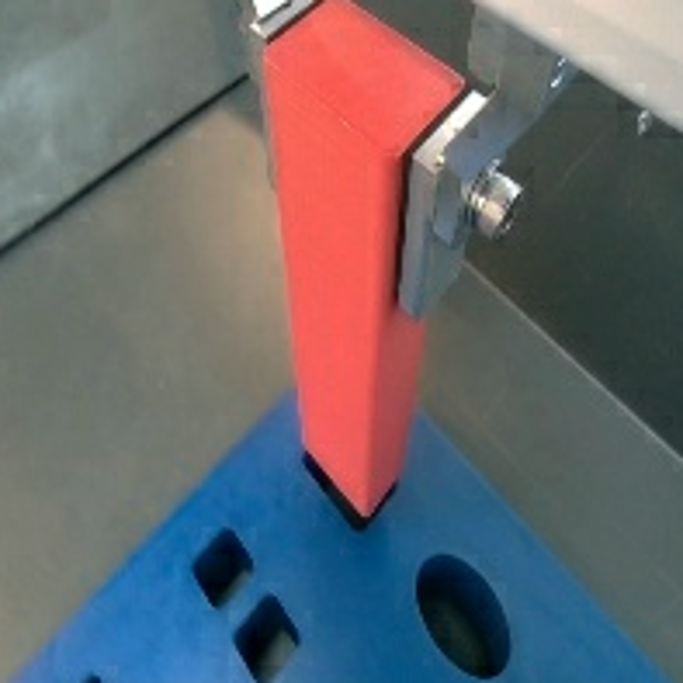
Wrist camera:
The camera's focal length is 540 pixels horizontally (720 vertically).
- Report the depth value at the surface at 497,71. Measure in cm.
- I'd estimate 10.6 cm.
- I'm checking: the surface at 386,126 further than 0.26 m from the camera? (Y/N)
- N.
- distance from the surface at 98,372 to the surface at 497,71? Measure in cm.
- 32.0 cm
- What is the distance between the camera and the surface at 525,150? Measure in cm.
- The depth is 33.0 cm.
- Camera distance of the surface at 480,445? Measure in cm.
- Close to 32.5 cm.
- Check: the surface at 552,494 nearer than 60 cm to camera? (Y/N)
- Y.
